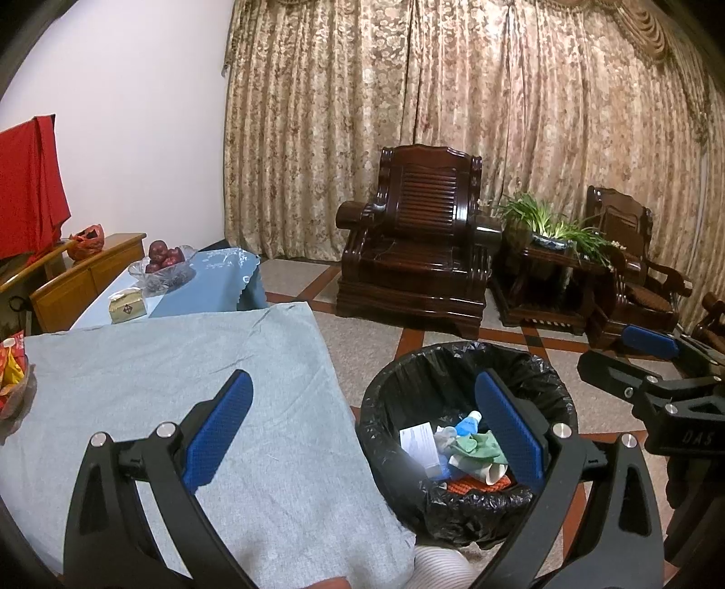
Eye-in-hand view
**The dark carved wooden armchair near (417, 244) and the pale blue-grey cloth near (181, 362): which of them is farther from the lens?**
The dark carved wooden armchair

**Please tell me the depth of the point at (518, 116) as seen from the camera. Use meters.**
1.447 m

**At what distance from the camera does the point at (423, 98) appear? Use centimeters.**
158.2 cm

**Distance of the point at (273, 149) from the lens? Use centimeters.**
204.7 cm

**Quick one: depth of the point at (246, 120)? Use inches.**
77.5 in

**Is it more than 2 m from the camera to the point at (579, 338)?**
No

